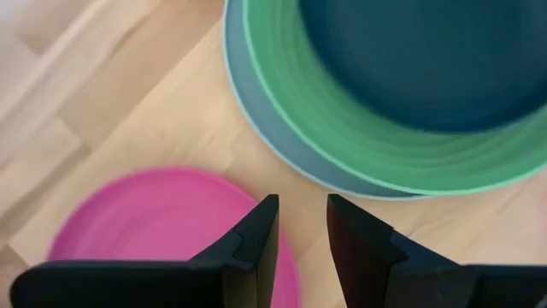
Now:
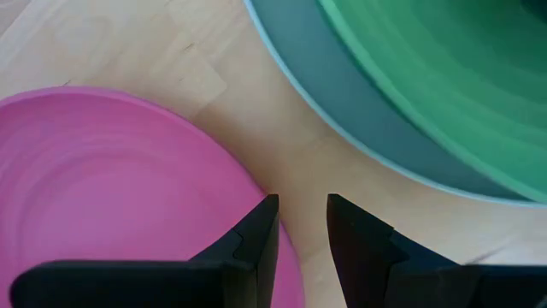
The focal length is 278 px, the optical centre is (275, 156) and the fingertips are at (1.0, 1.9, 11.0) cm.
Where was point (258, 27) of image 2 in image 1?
[251, 124]
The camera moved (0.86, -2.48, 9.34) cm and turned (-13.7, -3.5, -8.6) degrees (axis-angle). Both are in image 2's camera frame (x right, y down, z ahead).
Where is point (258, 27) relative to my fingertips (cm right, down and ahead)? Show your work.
In image 1: (251, 124)
Lens distortion: small
Without the rotation = (251, 124) rotated by (13.7, 3.5, 8.6) degrees = (278, 52)
Parallax in y = 52 - 27 = 25 px
Pixels from centre = 52 - 156 = -104 px
Depth = (focal length * move down - pixels from centre * move ahead) / parallax = (278 * (-2.48) - (-104) * 9.34) / 25 = (-689.44 - (-971.36)) / 25 = 281.92 / 25 = 11.3 cm
Right of the camera = (x - centre x) * depth / focal length = (258 - 275) * 11.3 / 278 = -0.7 cm
Down from the camera = (y - centre y) * depth / focal length = (27 - 156) * 11.3 / 278 = -5.2 cm
From the fingertips = (right, down, depth) - fingertips = (-0.7, -5.2, 11.3) - (1.0, 1.9, 11.0) = (-1.7, -7.1, 0.3) cm
Between the fingers? no
